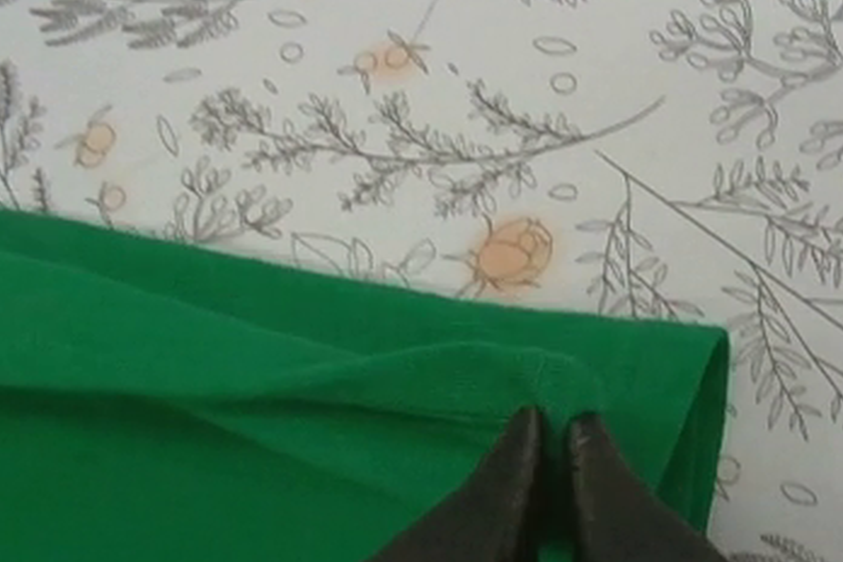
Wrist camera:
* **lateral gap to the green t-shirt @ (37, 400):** Left: 14 centimeters.
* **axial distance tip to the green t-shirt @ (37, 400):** 7 centimeters.
